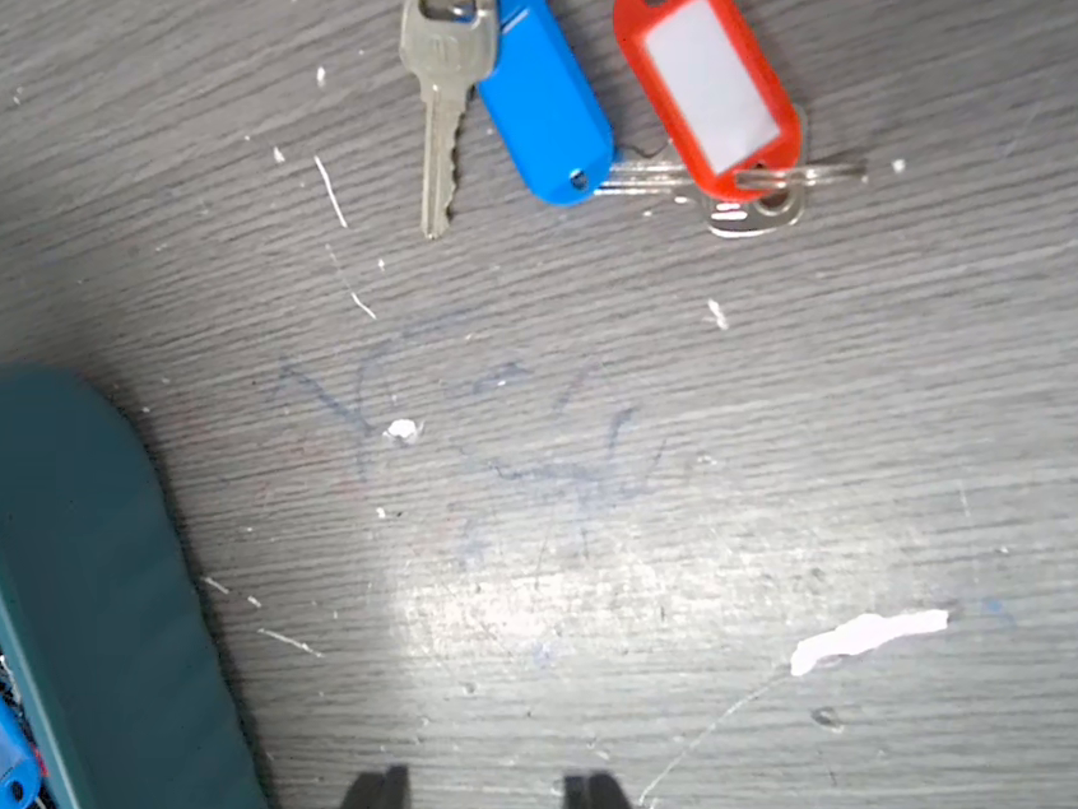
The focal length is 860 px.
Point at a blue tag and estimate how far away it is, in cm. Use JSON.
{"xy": [540, 103], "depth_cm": 17.7}
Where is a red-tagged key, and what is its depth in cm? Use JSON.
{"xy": [693, 55], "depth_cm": 16.6}
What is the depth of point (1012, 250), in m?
0.158
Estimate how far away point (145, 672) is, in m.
0.214
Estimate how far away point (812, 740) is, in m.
0.193
